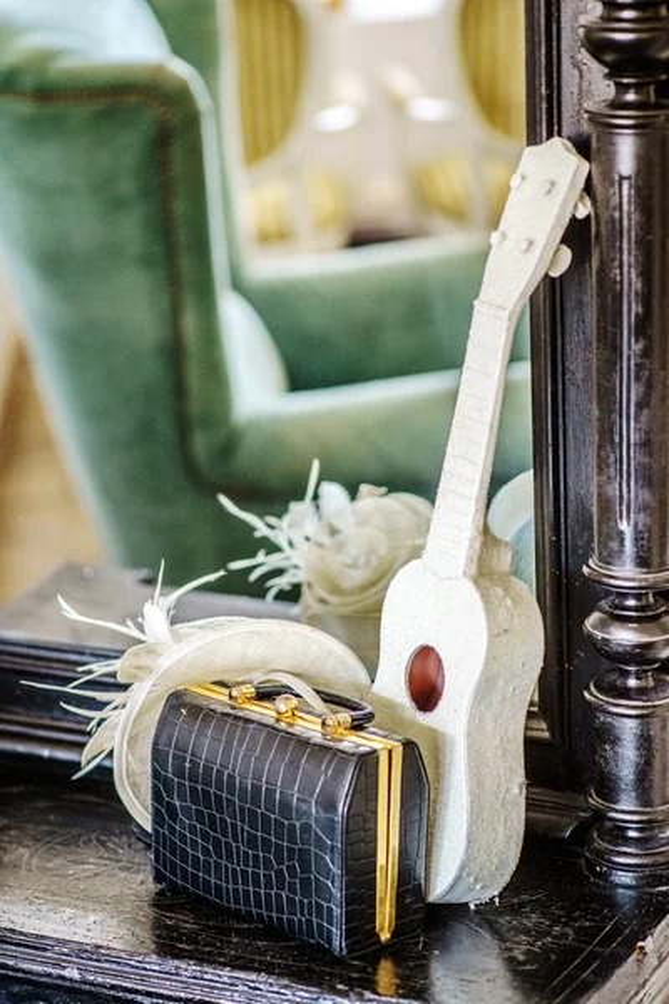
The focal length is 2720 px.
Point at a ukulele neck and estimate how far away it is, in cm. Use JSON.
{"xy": [470, 445], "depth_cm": 185.8}
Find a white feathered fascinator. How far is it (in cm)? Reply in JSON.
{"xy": [189, 666], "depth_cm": 192.9}
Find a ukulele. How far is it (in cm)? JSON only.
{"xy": [472, 579], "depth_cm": 185.8}
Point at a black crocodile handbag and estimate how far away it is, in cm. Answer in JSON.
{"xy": [290, 815], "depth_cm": 181.4}
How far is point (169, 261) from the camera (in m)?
2.263
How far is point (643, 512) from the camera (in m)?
1.858
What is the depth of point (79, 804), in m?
2.149
